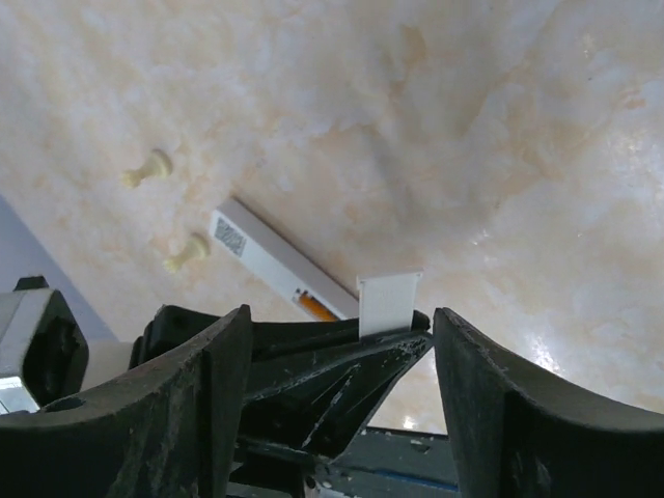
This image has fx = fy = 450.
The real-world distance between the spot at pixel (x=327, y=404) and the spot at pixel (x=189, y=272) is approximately 30.0 centimeters.
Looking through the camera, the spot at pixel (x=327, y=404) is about 20.8 centimeters away.
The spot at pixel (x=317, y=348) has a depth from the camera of 19.7 centimeters.
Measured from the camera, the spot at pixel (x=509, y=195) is 22.6 centimeters away.
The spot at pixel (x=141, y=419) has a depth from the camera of 6.9 centimeters.
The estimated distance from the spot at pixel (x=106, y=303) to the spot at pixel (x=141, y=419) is 67.0 centimeters.
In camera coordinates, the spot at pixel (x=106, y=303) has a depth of 66.6 centimeters.
